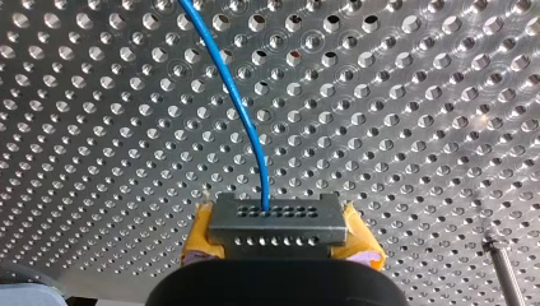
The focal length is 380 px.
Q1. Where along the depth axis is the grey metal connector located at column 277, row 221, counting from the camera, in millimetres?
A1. Maybe 129 millimetres.

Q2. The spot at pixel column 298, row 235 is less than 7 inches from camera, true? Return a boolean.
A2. true

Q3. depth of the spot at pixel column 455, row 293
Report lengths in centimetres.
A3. Estimated at 35.9 centimetres.

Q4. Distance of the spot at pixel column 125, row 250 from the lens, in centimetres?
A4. 38.8 centimetres from the camera.

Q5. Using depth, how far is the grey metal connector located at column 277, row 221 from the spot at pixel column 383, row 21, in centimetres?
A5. Best guess: 12.9 centimetres.

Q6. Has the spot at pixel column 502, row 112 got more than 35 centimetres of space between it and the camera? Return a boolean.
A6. false

